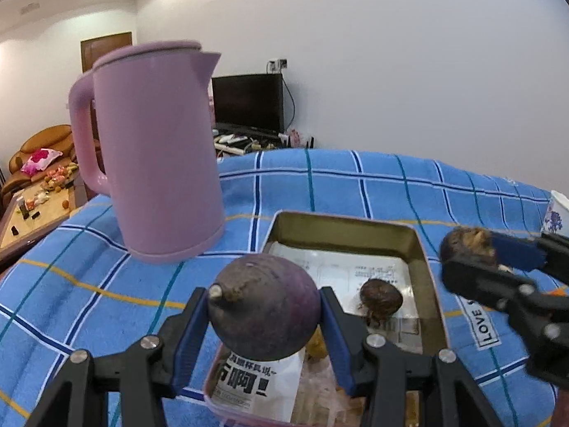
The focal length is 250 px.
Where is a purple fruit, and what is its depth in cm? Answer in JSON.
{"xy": [264, 301], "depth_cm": 9.1}
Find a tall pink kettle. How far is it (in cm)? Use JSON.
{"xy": [149, 90], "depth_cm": 17.6}
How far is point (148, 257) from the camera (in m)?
0.26
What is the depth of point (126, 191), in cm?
22.4
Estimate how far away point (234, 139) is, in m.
1.87
